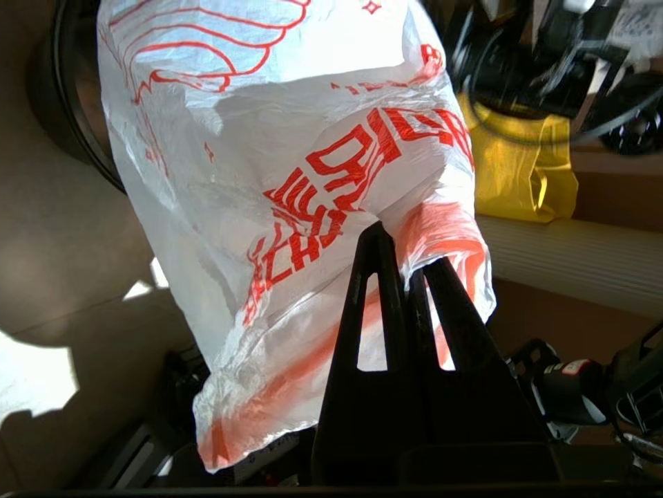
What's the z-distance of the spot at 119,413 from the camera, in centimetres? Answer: 68.3 cm, roughly.
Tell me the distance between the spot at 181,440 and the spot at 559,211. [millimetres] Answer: roughly 807 mm
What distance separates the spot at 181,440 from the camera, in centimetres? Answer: Its depth is about 52.5 cm.
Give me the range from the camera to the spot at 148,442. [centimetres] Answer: Close to 52.5 cm.
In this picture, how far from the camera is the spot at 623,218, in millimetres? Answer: It's about 954 mm away.
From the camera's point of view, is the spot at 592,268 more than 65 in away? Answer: no
